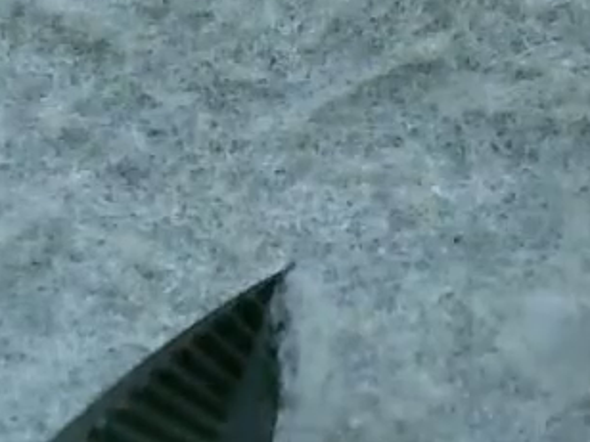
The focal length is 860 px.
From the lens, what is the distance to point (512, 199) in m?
0.13

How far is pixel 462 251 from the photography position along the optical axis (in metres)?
0.13

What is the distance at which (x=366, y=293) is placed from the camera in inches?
5.28

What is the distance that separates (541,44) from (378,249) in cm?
4.1

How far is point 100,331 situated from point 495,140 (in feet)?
0.23

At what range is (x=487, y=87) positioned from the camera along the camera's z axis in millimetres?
132

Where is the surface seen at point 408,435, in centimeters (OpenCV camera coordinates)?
(1.7, 3.3, 13.4)

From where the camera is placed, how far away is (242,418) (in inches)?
4.11

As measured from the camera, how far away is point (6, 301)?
141 millimetres

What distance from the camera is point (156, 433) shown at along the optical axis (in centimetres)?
9.8

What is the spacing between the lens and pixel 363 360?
13.4 centimetres

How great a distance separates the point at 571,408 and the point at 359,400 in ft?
0.10

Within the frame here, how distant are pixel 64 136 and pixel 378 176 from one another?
5.0 centimetres

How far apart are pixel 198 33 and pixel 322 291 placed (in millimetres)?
45

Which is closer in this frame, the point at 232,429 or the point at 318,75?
the point at 232,429

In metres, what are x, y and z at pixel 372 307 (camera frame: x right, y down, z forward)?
(0.012, 0.013, 0.134)

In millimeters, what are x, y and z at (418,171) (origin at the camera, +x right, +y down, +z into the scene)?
(19, -8, 133)

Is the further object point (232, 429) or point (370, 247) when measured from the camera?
point (370, 247)

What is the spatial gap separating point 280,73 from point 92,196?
0.04m

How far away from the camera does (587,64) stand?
0.13 m

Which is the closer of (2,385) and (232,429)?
(232,429)
